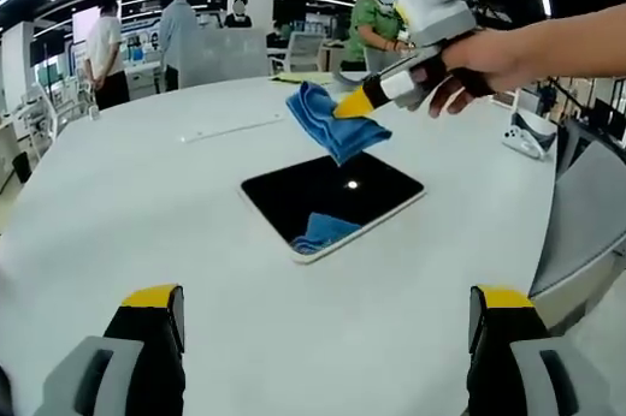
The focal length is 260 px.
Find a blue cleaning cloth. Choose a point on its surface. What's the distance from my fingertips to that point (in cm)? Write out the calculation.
Where the fingertips would meet: pixel (314, 275), depth: about 12.4 cm
Blue cleaning cloth: pixel (348, 136), depth: about 26.7 cm
Forward = object depth - fingertip depth = 26.7 - 12.4 = 14.3 cm
Right of the fingertips: about 3.4 cm
Down from the fingertips: about -9.4 cm
Distance = sqrt(forward^2 + right^2 + down^2) = sqrt(14.3^2 + 3.4^2 + (-9.4)^2) = 17.4 cm
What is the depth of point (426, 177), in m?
0.403
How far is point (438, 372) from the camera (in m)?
0.141
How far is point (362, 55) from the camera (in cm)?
158.0
